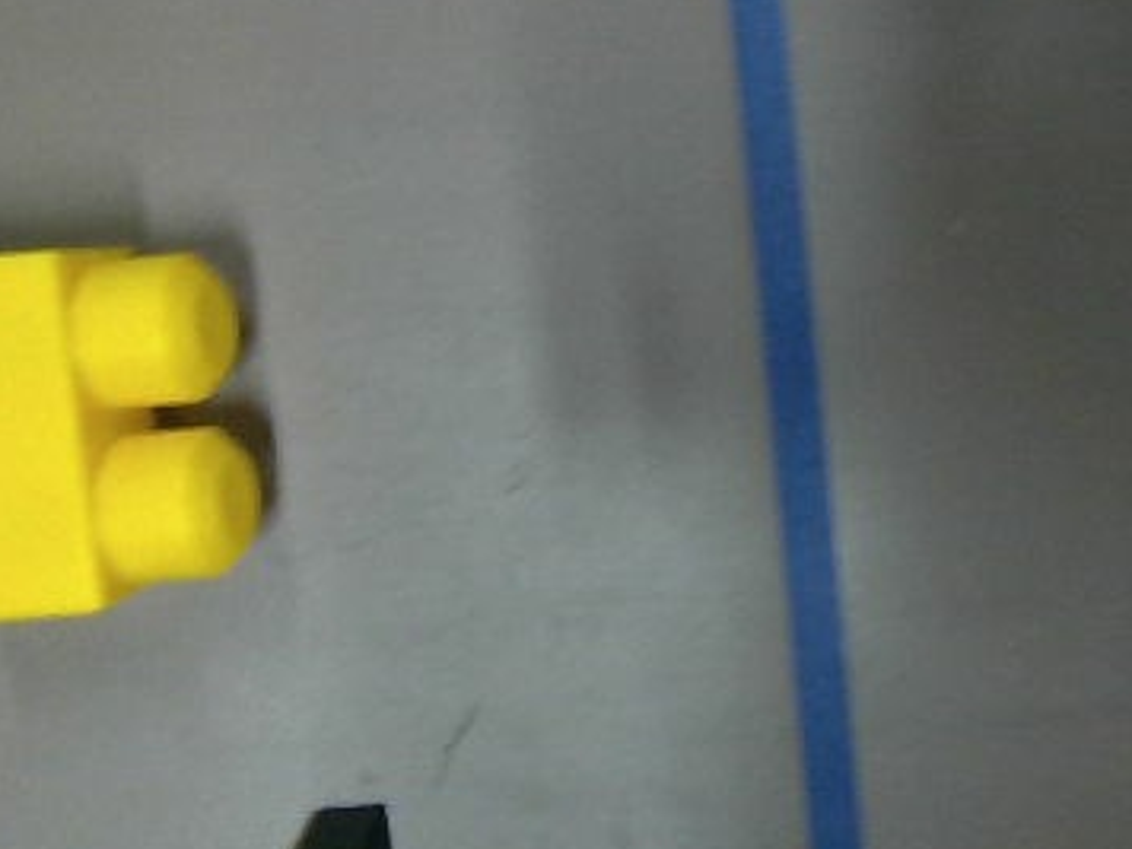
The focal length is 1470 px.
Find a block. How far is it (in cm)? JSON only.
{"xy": [33, 494], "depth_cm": 24.2}
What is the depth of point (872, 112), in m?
0.268
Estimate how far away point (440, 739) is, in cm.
27.6
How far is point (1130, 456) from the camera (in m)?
0.270
